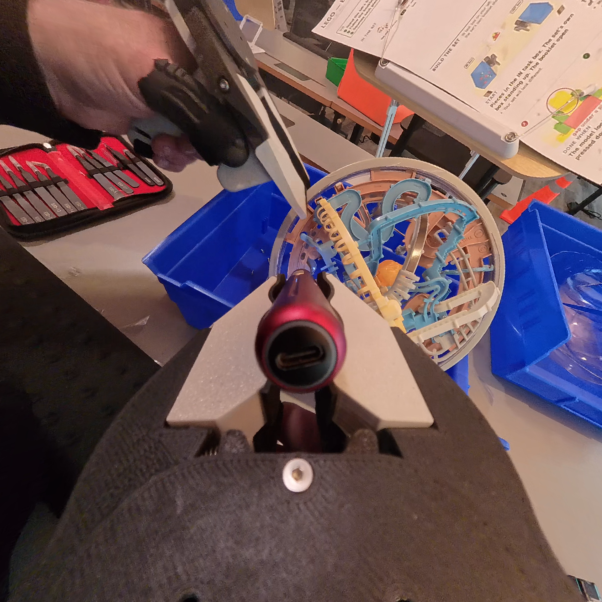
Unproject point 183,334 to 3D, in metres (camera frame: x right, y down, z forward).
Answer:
(-0.120, 0.034, 0.258)

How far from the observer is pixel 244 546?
4.1 cm

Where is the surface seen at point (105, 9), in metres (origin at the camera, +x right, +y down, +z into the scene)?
(-0.113, -0.168, 0.146)

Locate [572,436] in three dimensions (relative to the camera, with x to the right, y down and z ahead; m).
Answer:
(0.321, 0.161, 0.299)

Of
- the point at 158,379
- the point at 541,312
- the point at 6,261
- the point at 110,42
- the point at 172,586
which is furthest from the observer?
the point at 541,312

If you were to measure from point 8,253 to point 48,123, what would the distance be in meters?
0.154

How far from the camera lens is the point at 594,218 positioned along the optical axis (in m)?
3.090

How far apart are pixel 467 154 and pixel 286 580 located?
5.378ft

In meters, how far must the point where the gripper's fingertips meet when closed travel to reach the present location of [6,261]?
0.292

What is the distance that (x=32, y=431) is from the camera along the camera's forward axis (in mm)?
174

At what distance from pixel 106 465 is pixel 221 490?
2.8cm

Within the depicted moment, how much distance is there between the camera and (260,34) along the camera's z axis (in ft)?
6.469

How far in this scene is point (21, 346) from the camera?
201 mm

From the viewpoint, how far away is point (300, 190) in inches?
8.06

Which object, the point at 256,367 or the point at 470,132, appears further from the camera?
the point at 470,132

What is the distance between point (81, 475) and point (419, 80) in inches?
17.87

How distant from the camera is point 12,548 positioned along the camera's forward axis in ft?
0.508

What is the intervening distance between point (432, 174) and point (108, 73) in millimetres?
240

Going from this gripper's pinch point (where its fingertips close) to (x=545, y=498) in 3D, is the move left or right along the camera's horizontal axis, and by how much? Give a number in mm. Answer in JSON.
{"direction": "right", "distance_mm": 244}

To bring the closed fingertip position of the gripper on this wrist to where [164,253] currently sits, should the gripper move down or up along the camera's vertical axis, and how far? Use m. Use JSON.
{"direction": "up", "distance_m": 0.021}

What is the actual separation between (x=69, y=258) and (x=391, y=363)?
0.346 m

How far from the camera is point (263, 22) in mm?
1664

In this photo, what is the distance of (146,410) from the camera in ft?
0.213

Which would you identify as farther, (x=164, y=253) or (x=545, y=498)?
(x=545, y=498)

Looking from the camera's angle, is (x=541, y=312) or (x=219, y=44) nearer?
(x=219, y=44)

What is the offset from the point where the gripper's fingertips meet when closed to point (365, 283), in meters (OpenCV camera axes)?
(0.041, 0.004, 0.011)

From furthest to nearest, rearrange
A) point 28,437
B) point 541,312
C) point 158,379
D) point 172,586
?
point 541,312 → point 28,437 → point 158,379 → point 172,586
